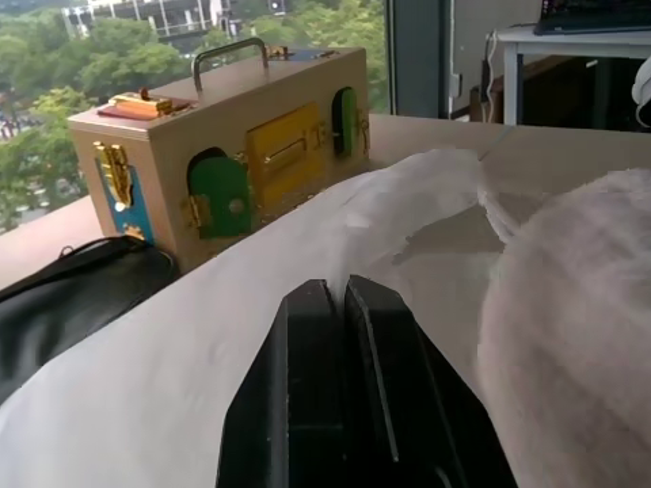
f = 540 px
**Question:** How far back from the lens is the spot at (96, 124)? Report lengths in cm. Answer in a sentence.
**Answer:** The spot at (96, 124) sits 42.1 cm from the camera.

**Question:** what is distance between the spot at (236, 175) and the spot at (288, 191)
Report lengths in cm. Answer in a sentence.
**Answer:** The distance of the spot at (236, 175) from the spot at (288, 191) is about 9.2 cm.

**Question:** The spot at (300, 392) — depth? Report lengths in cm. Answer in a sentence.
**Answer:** The distance from the camera to the spot at (300, 392) is 6.3 cm.

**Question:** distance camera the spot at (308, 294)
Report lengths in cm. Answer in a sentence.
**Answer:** The camera sees the spot at (308, 294) at a depth of 8.9 cm.

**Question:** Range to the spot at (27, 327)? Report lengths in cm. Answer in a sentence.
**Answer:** The z-distance from the camera to the spot at (27, 327) is 36.8 cm.

